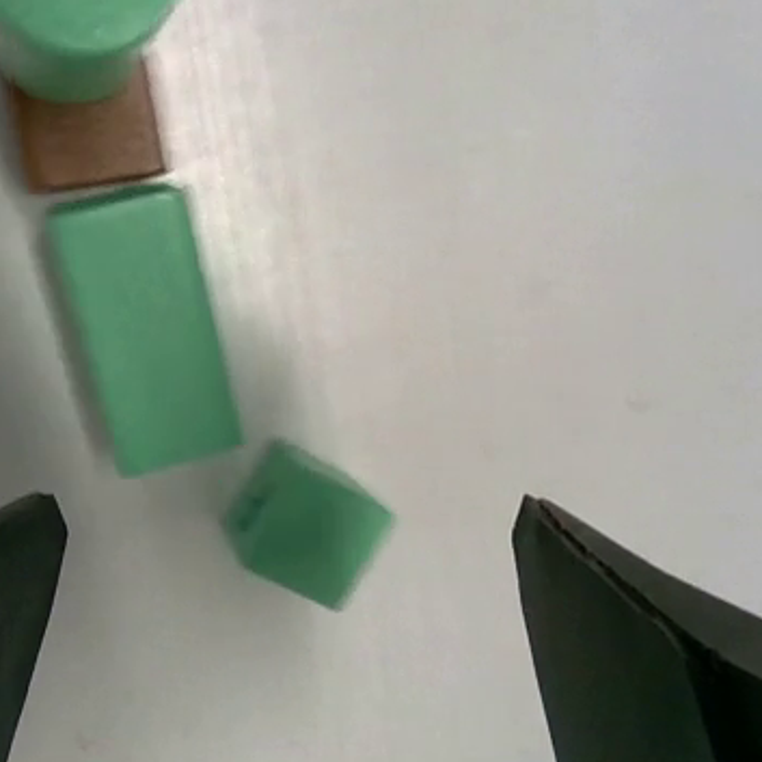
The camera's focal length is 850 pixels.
If the green rectangular block located at 143,329 should be pushed away from the small green cube located at 307,523, do the fingers go on its right or left side in the camera image?
[A] right
[B] left
Answer: [A]
If a cursor moved straight across the picture from left to right, would it pass the green rectangular block located at 143,329 before the small green cube located at 307,523?
[A] yes
[B] no
Answer: [A]
